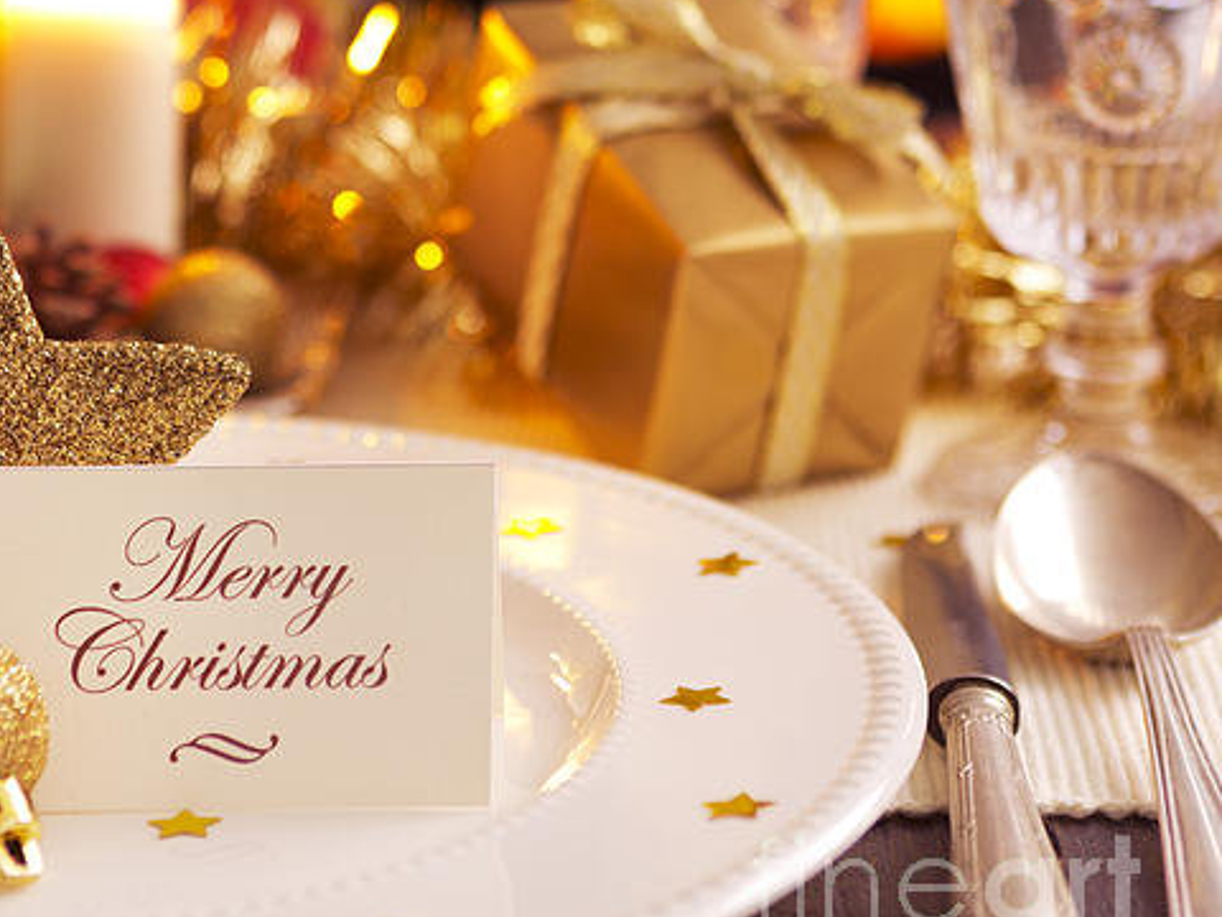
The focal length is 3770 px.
Give the 3D distance separating the gold ribbon bow at pixel (691, 90) and the place card at pixel (245, 630).
[a] 44.7 centimetres [b] 20.7 centimetres [c] 96.4 centimetres
=> [b]
Is the silver knife at pixel (986, 778) or is the gold ribbon bow at pixel (691, 90) the farther one from the camera?
[a] the gold ribbon bow [b] the silver knife
=> [a]
I'd like to know which is nearer the camera: the place card at pixel (245, 630) or the gold gift box at pixel (706, 284).
[a] the gold gift box [b] the place card
=> [b]
If you stretched a string from the gold gift box at pixel (706, 284) straight to the silver knife at pixel (986, 778), how long would it be?
[a] 7.8 centimetres [b] 15.5 centimetres
=> [b]
i need the depth for the spot at (441, 337)
[a] 48.7 centimetres [b] 85.5 centimetres
=> [b]
